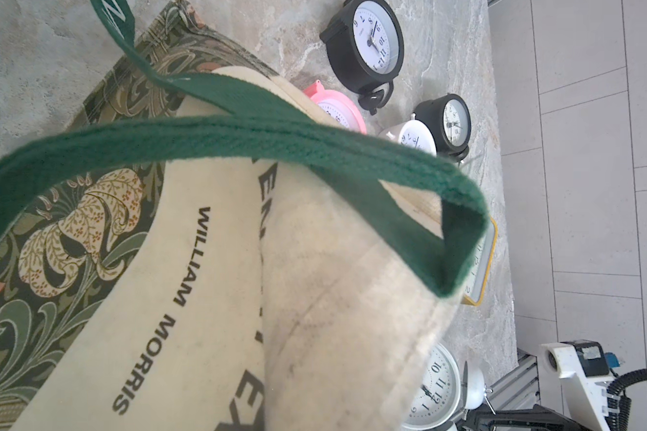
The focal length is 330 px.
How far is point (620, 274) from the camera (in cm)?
56.0
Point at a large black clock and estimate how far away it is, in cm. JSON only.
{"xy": [361, 35], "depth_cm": 42.4}
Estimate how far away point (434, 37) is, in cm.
55.1
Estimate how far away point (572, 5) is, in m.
0.57
